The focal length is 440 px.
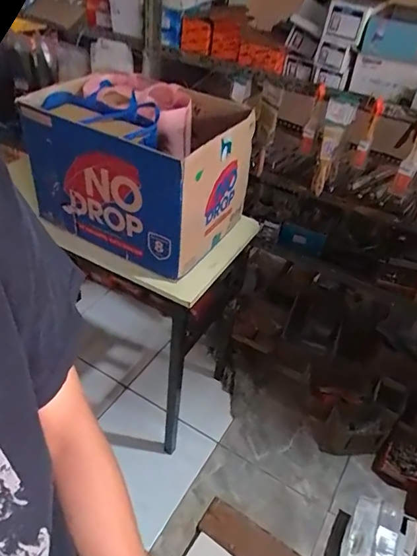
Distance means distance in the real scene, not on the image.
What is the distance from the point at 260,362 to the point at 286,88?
100.6 cm

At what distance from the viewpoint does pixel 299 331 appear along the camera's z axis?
1800 millimetres

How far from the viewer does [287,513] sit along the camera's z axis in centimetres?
142.3

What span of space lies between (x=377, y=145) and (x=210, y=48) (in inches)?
24.84

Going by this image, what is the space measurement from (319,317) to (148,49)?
1196mm

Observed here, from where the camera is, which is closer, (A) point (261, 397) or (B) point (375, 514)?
(B) point (375, 514)

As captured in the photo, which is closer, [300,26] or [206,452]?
[300,26]

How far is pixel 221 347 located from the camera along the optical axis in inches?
71.59

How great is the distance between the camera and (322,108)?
1.22 meters

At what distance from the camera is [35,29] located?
157.8 cm

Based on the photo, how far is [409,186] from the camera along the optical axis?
119.3 cm

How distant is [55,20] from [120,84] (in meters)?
0.70

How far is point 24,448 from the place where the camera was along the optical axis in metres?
0.29

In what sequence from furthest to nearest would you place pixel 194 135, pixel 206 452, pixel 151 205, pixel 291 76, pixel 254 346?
pixel 254 346
pixel 206 452
pixel 291 76
pixel 194 135
pixel 151 205

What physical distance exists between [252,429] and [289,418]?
0.14 meters

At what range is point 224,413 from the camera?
1.66m

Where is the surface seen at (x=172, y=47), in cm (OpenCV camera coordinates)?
(-11.5, -73.8, 141.3)

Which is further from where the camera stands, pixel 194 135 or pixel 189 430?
pixel 189 430

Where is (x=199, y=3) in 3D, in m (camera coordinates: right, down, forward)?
(-0.029, -0.888, 1.430)

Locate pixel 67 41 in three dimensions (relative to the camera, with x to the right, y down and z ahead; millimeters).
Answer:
(-509, -853, 1596)

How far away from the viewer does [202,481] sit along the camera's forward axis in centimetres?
148.4

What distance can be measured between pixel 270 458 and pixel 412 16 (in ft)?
4.38

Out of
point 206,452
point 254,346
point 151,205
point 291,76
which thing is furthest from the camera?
point 254,346
